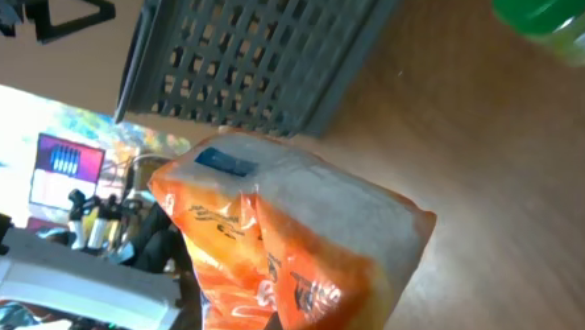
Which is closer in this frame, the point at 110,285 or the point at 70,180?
the point at 110,285

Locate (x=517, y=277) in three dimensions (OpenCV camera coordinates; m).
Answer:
(0.171, 0.086, 0.313)

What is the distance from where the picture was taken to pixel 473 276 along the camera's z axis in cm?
34.7

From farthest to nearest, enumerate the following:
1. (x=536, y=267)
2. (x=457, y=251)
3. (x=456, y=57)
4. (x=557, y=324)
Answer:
(x=456, y=57) > (x=457, y=251) > (x=536, y=267) > (x=557, y=324)

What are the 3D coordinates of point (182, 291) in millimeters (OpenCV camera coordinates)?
(-134, 154, 527)

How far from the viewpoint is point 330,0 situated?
52.7cm

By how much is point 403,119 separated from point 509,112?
14.0 cm

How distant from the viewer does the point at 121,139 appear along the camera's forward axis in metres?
2.684

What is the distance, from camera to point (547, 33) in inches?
10.72

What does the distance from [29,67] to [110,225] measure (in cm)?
150.8

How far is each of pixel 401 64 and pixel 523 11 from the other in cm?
25.3

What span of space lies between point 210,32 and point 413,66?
0.787 ft

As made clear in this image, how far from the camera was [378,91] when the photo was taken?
0.549m

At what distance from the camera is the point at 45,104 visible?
2.514 m

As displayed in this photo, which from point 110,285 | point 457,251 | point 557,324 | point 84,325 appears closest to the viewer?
point 557,324

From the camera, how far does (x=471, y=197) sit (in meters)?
0.372

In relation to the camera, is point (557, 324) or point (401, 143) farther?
point (401, 143)

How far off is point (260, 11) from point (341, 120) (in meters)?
0.191

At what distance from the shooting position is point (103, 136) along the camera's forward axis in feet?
8.707

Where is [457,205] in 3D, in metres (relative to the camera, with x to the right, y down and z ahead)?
(0.152, 0.037, 0.384)

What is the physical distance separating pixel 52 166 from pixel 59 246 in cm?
243.5

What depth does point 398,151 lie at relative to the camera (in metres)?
0.481
